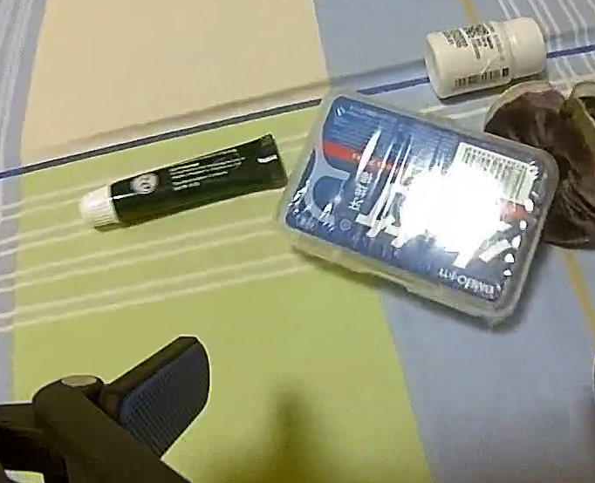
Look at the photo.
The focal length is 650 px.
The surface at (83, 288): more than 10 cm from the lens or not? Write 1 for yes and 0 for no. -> 1
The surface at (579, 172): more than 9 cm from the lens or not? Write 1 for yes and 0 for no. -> 1
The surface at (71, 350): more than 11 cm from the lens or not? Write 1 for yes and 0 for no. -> 1
